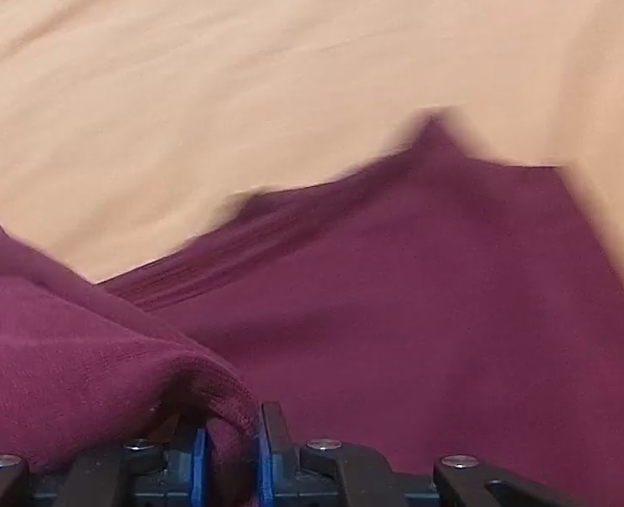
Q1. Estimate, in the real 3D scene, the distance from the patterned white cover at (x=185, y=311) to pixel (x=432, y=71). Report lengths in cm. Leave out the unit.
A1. not in view

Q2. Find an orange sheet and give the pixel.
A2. (x=140, y=67)

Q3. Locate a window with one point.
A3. not in view

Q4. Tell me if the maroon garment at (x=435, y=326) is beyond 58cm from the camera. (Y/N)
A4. N

